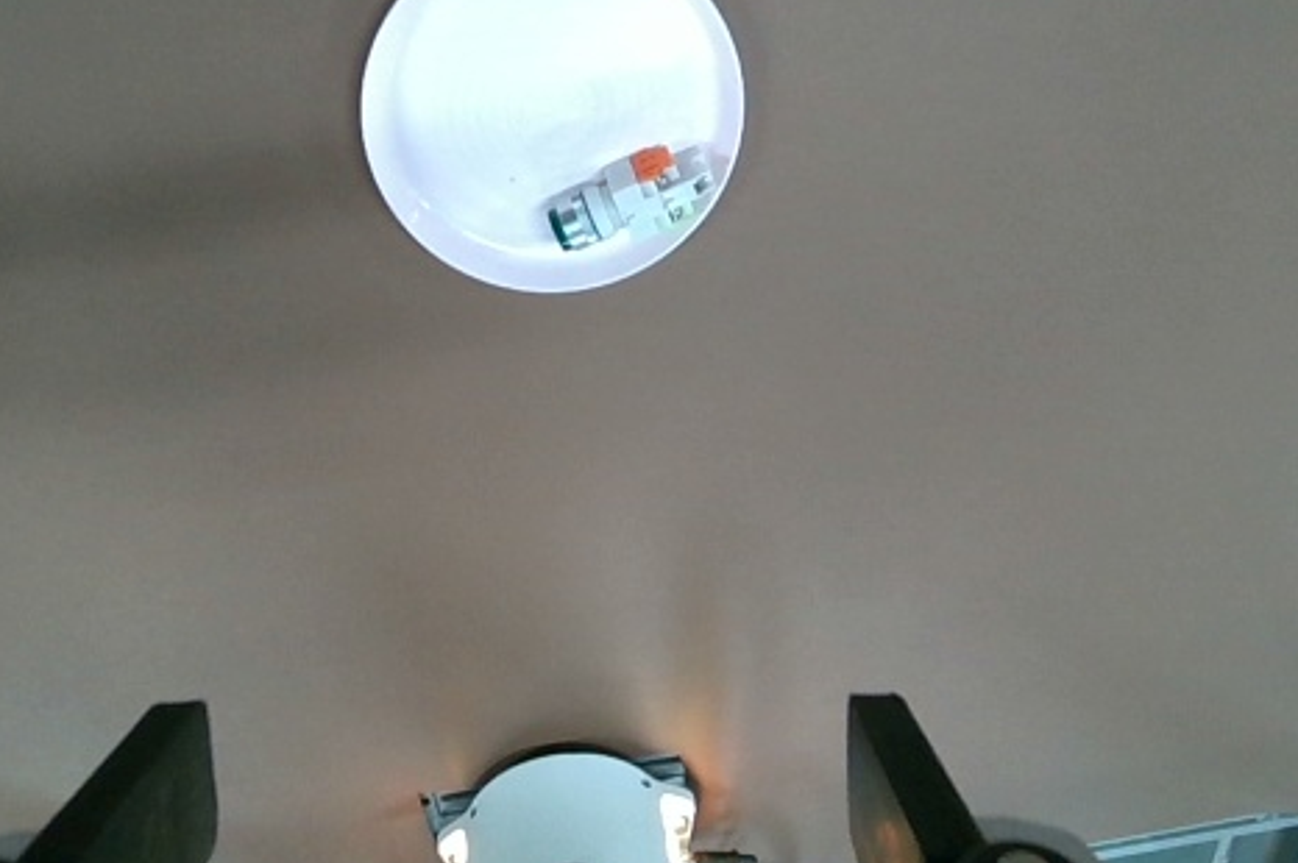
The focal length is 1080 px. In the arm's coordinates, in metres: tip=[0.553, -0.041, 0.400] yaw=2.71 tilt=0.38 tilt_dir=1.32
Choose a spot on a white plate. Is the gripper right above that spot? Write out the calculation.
White plate: at (550, 48)
Going straight down, the gripper lands at: (508, 56)
Gap right in the image ≈ 0.020 m
Gap up in the image ≈ 0.002 m
Image right, in the arm's axes = (cos(yaw), sin(yaw)) = (cos(2.71), sin(2.71)) = (-0.908, 0.418)
Image up, in the arm's axes = (-sin(yaw), cos(yaw)) = (-0.418, -0.908)
Move = gap right × image right + gap up × image up = 0.020 × (-0.908, 0.418) + 0.002 × (-0.418, -0.908) = (-0.019, 0.007) m
Goal = tip + move = (0.553, -0.041) + (-0.019, 0.007) = (0.534, -0.034) m
Distance to move = √((-0.019)² + 0.007²) = 0.02025 m
Lined up (within 0.02 m)? 0.02025 ≥ 0.02, so no
